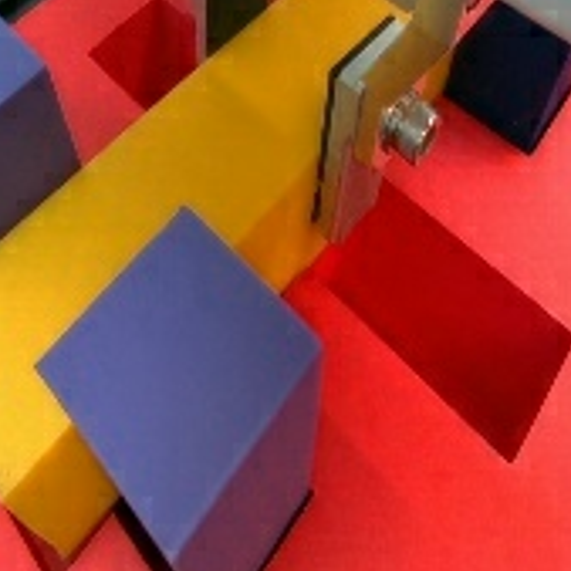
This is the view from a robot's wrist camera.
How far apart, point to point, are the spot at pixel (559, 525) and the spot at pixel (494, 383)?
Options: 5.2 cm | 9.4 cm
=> 5.2 cm
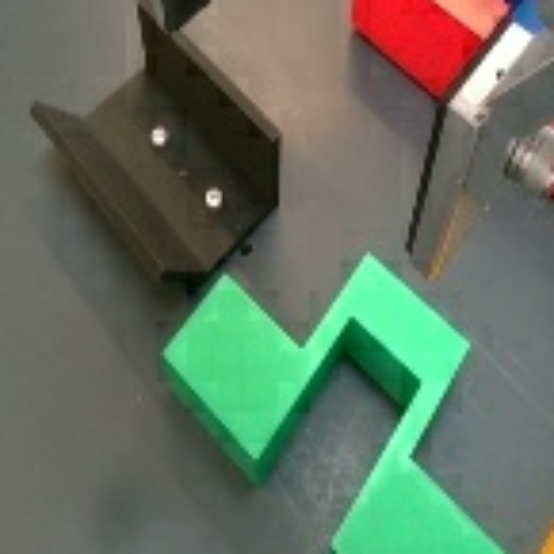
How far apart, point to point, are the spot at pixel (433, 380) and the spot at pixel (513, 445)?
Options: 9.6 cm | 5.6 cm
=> 5.6 cm
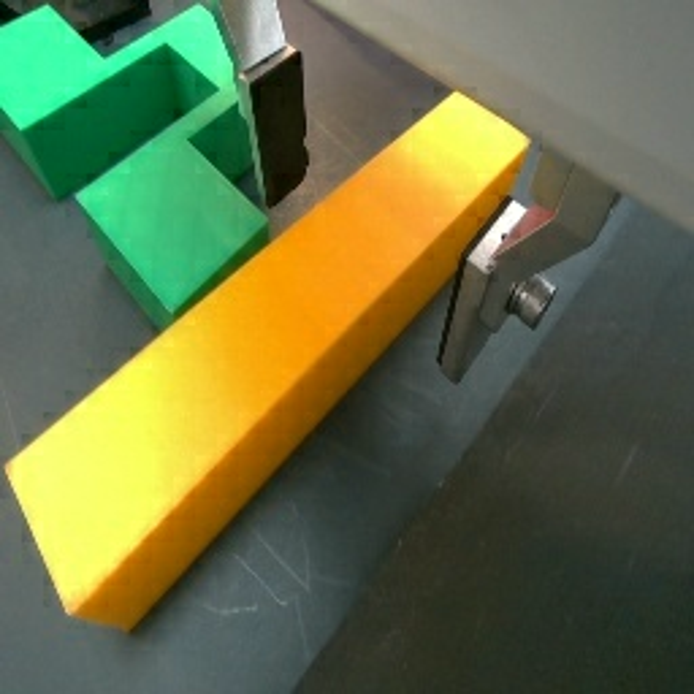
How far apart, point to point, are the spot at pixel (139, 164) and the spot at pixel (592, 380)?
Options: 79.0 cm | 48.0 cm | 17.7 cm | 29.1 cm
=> 17.7 cm
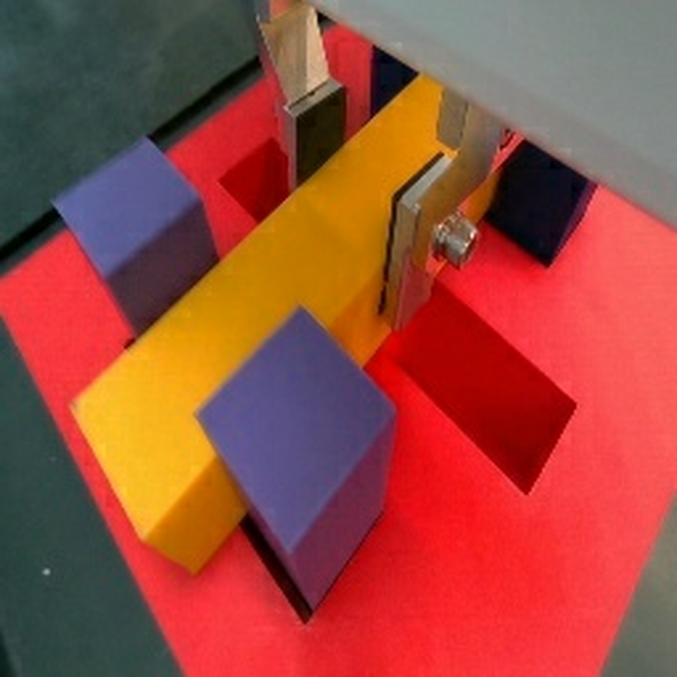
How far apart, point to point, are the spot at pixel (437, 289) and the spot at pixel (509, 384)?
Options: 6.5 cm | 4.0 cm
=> 4.0 cm
